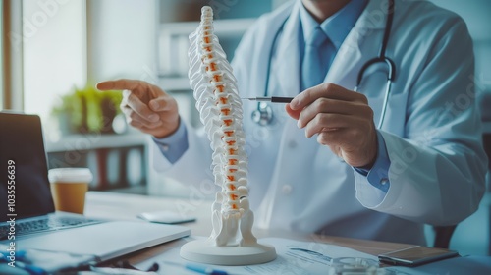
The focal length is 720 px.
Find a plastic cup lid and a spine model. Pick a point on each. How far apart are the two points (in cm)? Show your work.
Plastic cup lid: at (70, 175), depth ≈ 158.3 cm
Spine model: at (222, 134), depth ≈ 116.0 cm
Gap in the image plane ≈ 36.2 cm
Depth gap = 158.3 − 116.0 = 42.3 cm
Total distance = √(gap in the image plane² + depth gap²) = √(36.2² + 42.3²) = 55.7 cm
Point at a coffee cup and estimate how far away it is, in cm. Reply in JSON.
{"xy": [70, 188], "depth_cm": 157.0}
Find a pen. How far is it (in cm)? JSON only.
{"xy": [271, 99], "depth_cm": 119.0}
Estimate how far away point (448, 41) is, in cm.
149.5
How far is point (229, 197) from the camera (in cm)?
115.8
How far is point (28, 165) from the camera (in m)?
1.422
